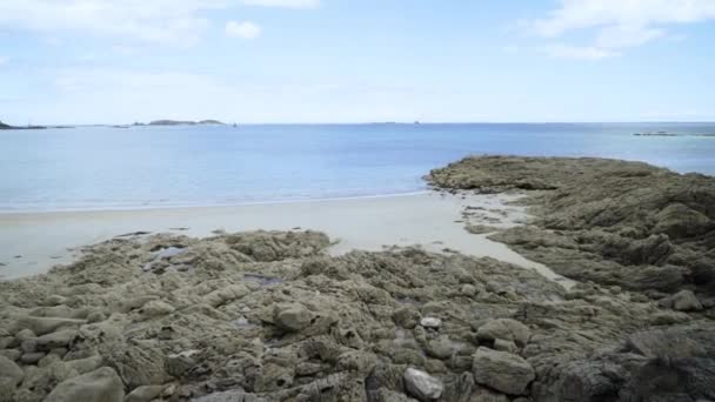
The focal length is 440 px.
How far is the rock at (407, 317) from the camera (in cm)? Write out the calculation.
Edge pixels: (391, 316), (420, 316)
Actual size ≈ 34.7 cm
Size in pixels = 420 - 391 = 29 px
Distance = focal length * actual size / size in pixels = 440 * 34.7 / 29 = 526.5 cm
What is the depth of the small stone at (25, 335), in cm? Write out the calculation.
Edge pixels: (15, 335), (35, 333)
Actual size ≈ 21.3 cm
Size in pixels = sqrt((35 - 15)^2 + (335 - 333)^2) = 20 px
Distance = focal length * actual size / size in pixels = 440 * 21.3 / 20 = 468.6 cm
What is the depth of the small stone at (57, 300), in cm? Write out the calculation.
Edge pixels: (46, 299), (66, 299)
Actual size ≈ 26.5 cm
Size in pixels = 66 - 46 = 20 px
Distance = focal length * actual size / size in pixels = 440 * 26.5 / 20 = 583.0 cm
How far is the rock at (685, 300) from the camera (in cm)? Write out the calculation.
Edge pixels: (671, 305), (702, 305)
Actual size ≈ 39.2 cm
Size in pixels = 702 - 671 = 31 px
Distance = focal length * actual size / size in pixels = 440 * 39.2 / 31 = 556.4 cm
